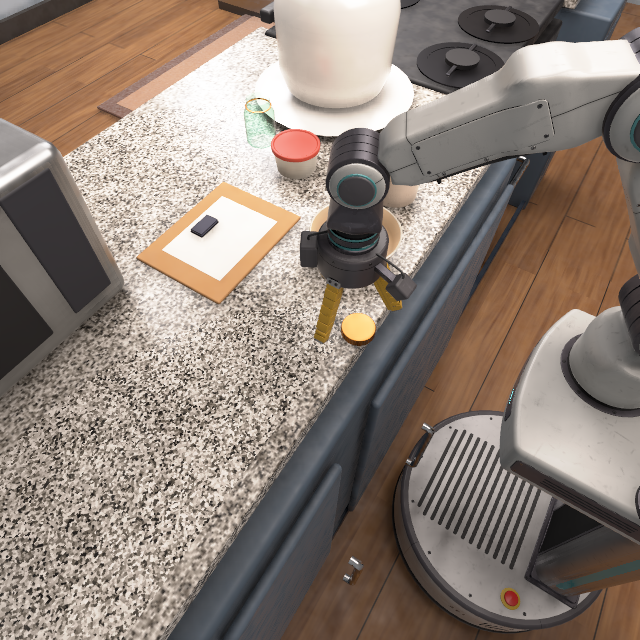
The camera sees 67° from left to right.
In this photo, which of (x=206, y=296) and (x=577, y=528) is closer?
(x=206, y=296)

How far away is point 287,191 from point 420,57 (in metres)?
0.63

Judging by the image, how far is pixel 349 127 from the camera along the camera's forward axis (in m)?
1.11

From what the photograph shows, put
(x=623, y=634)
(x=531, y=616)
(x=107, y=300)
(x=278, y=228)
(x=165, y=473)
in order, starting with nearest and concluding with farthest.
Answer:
(x=165, y=473), (x=107, y=300), (x=278, y=228), (x=531, y=616), (x=623, y=634)

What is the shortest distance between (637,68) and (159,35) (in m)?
3.69

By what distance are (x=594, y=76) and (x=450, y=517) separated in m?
1.18

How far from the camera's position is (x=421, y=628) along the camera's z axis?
1.36 metres

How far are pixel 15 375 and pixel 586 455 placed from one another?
851mm

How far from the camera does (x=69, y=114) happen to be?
2777mm

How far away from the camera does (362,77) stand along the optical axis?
107.0 centimetres

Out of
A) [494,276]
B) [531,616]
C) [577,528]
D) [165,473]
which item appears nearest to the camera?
[165,473]

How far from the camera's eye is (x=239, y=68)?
1305 mm

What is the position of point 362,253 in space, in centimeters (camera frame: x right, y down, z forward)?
(5.0, -7.8, 57.1)

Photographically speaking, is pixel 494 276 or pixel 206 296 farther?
pixel 494 276

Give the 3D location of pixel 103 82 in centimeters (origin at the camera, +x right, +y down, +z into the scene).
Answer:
(-133.1, -146.0, 297.5)

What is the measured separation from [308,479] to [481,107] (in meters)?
0.56

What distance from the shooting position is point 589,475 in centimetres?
67.4

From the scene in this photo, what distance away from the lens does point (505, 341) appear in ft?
6.29

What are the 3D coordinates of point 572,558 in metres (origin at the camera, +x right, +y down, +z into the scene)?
(0.541, 0.511, 1.037)

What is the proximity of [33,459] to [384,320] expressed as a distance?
60.5 cm

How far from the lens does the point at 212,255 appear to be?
0.90 metres

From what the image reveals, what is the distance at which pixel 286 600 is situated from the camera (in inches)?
38.41

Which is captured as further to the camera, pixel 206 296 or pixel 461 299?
pixel 461 299
